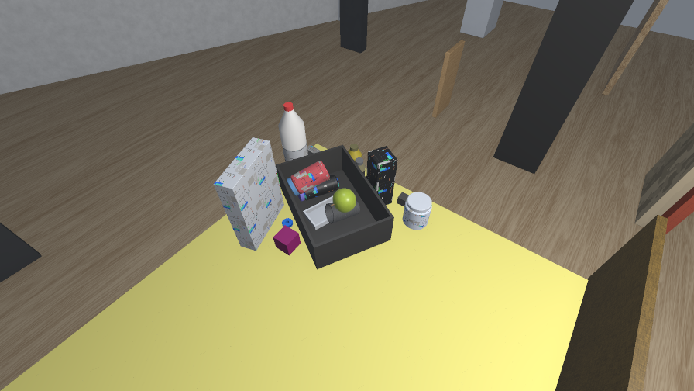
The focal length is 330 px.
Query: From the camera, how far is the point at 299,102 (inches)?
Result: It's roughly 109.9 in from the lens.
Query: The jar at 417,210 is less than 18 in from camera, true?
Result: No
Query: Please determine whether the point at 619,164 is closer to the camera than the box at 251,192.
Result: No
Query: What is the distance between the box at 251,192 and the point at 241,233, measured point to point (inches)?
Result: About 5.7 in.
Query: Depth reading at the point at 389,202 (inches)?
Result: About 46.9 in.
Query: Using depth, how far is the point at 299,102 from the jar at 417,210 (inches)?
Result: 80.0 in
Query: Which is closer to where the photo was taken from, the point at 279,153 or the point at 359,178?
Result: The point at 359,178.
